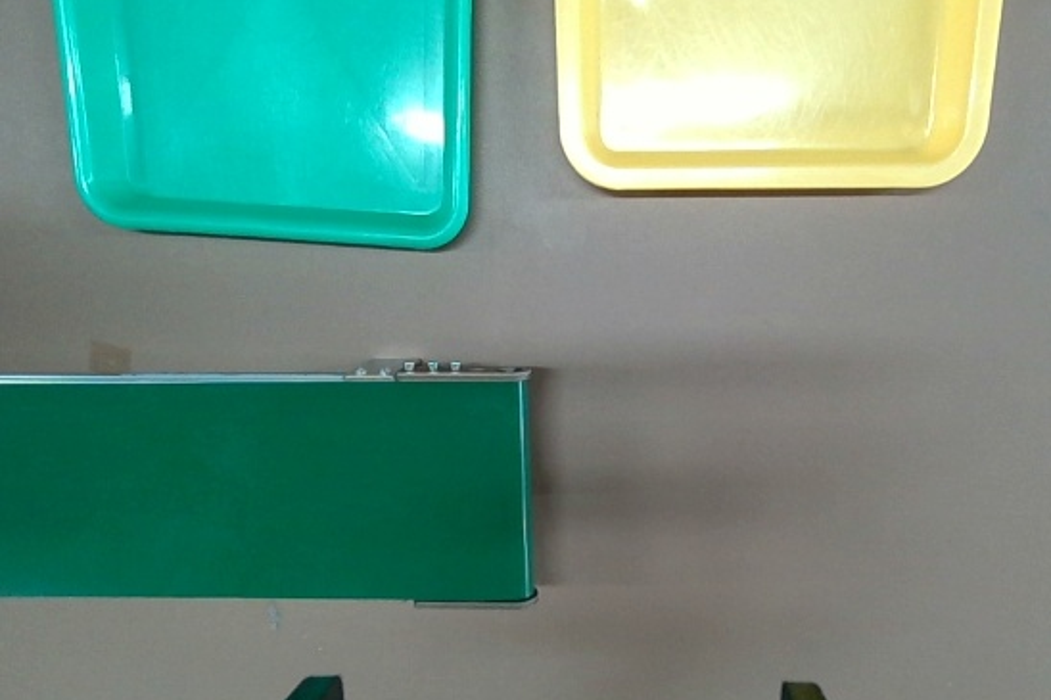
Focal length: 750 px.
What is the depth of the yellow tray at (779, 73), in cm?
45.9
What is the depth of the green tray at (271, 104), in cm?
47.2
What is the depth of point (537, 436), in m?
0.538
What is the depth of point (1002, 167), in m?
0.487
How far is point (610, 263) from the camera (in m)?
0.505
